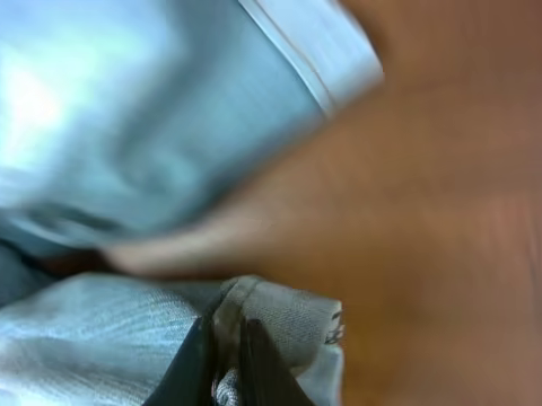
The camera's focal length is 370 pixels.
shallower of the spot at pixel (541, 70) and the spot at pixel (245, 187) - The spot at pixel (541, 70)
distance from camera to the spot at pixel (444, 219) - 17 cm
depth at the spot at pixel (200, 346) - 7 cm
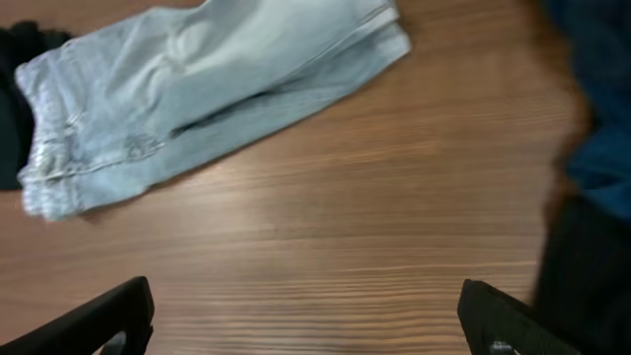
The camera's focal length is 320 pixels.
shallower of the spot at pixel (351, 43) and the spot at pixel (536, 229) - The spot at pixel (536, 229)
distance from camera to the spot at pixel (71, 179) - 42 cm
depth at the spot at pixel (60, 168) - 42 cm
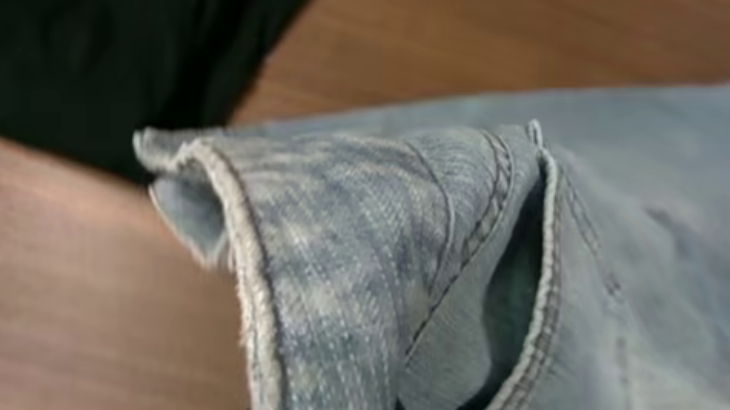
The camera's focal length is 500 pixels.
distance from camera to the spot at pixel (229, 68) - 35 cm
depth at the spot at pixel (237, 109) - 35 cm
